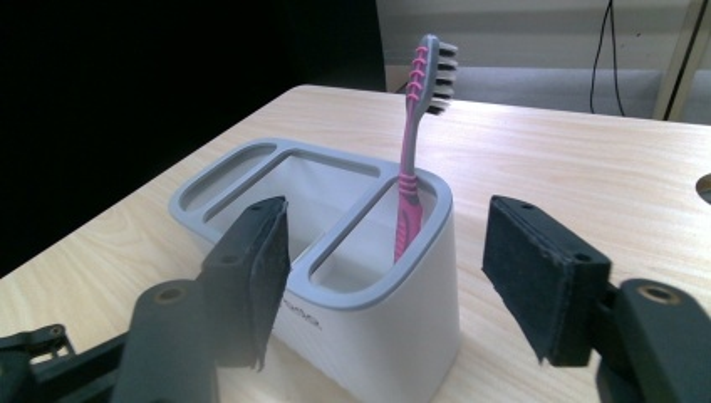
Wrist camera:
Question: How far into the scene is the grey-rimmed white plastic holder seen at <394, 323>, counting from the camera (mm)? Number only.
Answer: 137

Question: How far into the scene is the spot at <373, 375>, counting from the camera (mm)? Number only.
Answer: 160

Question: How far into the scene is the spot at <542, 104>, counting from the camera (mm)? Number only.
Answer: 1518

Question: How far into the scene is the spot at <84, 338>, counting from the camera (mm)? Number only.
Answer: 293

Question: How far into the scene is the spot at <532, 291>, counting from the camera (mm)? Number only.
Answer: 82

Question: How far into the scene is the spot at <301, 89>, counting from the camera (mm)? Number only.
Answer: 589

